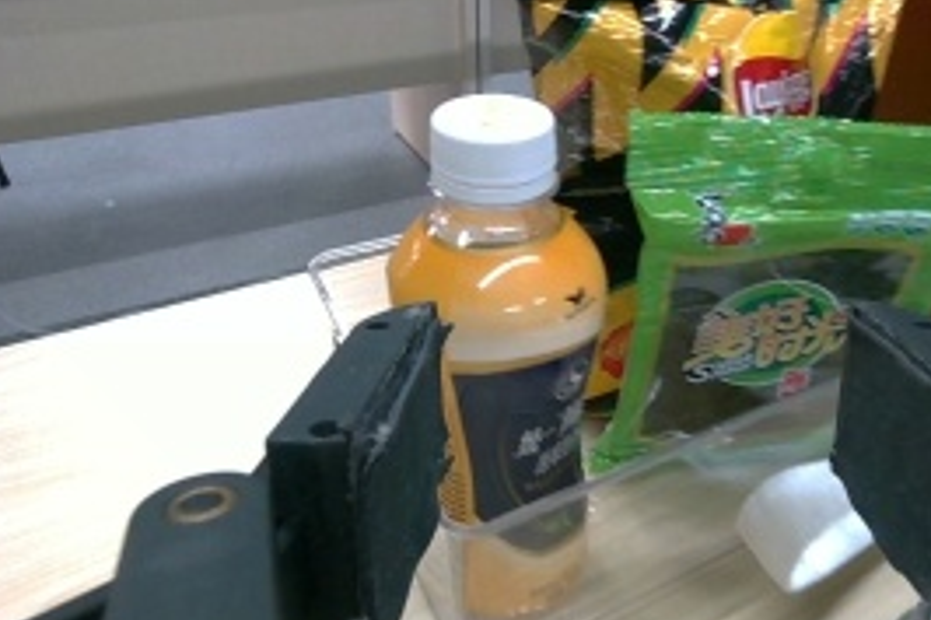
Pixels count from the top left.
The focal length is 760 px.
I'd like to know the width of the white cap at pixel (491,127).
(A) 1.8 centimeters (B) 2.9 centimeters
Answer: (B) 2.9 centimeters
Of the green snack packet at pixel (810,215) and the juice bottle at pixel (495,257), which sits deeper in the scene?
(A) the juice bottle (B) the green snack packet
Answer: (B) the green snack packet
